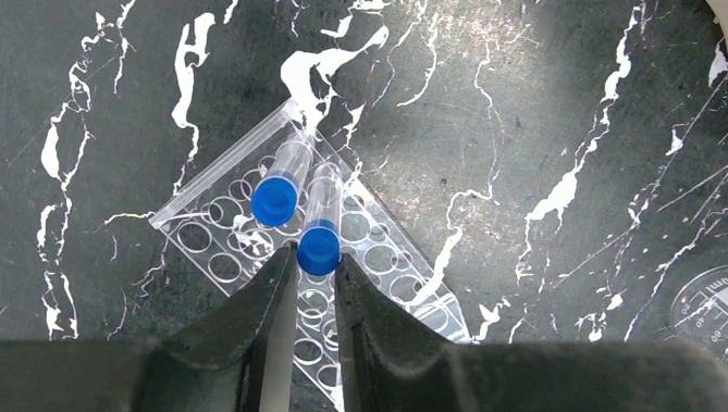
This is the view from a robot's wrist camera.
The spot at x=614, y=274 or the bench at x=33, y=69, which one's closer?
The bench at x=33, y=69.
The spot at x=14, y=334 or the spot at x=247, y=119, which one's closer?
The spot at x=247, y=119.
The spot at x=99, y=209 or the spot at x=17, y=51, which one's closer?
The spot at x=17, y=51.
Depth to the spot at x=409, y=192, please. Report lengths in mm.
~225 mm.
